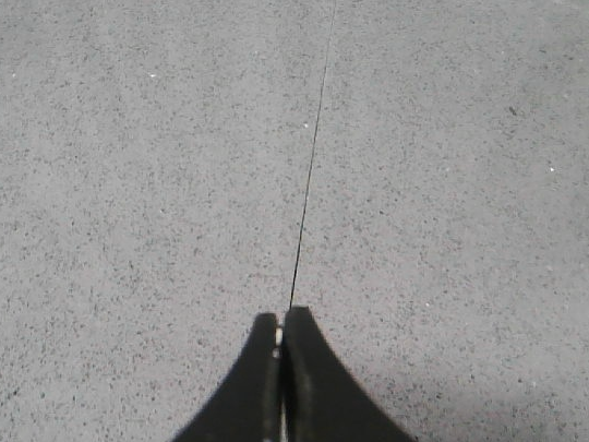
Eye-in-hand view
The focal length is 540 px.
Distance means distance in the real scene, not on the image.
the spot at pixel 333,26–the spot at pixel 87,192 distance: 28 centimeters.
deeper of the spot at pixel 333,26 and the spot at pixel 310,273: The spot at pixel 333,26.
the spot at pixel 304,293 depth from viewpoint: 39 centimeters.
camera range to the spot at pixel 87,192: 42 centimeters.
